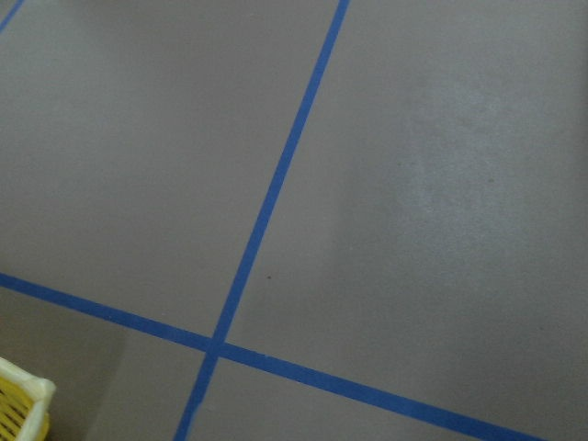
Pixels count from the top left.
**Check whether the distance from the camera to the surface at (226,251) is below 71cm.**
yes

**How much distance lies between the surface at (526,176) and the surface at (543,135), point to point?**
approx. 3.8cm

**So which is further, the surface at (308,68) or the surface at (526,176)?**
the surface at (308,68)

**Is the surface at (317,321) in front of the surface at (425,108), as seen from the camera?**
yes

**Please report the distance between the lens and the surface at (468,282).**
approx. 28.4cm

